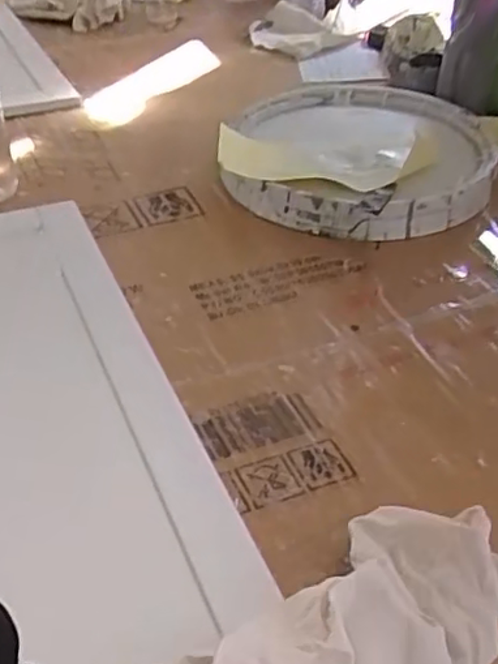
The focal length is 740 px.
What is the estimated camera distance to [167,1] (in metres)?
1.328

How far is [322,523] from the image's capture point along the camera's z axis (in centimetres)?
46.4

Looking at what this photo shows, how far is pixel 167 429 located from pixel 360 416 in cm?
14.4

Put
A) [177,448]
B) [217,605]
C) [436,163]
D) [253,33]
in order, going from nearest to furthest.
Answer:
[217,605] < [177,448] < [436,163] < [253,33]

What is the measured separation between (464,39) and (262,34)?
0.384 meters

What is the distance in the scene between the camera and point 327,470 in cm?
50.2

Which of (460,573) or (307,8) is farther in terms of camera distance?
(307,8)

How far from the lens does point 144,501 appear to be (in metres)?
0.577

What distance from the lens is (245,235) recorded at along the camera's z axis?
734mm

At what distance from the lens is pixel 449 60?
2.964ft

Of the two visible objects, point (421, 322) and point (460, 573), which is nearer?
point (460, 573)

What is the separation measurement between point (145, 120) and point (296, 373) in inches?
19.10

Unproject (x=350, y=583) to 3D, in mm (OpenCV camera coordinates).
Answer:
(51, 128, 366)

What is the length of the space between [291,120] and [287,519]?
549 millimetres

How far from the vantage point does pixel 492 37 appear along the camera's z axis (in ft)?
2.755

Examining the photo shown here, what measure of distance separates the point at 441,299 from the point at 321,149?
25.3cm

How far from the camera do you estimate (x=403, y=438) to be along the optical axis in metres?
0.525

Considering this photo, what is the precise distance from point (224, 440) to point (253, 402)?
44mm

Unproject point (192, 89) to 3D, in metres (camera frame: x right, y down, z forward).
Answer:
(-0.076, -0.321, 1.011)

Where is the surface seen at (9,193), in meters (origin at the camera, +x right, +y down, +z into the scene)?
(-0.260, -0.149, 0.811)

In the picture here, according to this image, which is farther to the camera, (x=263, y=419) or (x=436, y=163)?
(x=436, y=163)

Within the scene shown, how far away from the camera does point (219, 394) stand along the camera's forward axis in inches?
21.98

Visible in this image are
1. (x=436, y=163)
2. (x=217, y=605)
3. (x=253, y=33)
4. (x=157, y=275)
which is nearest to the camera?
(x=217, y=605)
